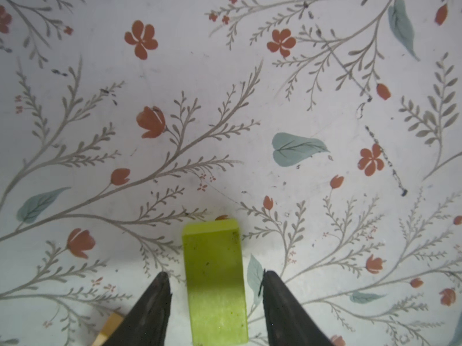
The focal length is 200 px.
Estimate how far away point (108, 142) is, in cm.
10.6
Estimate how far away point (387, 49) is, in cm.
10.9
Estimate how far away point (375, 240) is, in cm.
11.9
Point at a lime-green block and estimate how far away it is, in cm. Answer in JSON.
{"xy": [211, 239], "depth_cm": 9.6}
